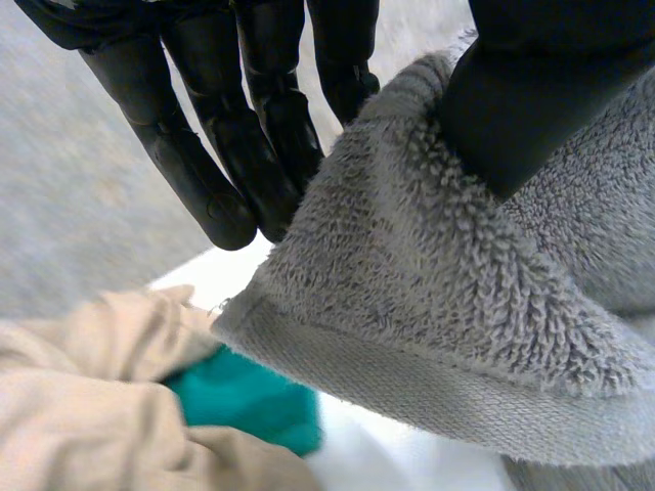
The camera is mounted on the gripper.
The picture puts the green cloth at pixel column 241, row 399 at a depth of 33 centimeters.
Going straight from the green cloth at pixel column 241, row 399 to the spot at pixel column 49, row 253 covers 41 centimeters.
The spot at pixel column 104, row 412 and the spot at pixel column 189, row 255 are 40 centimeters apart.
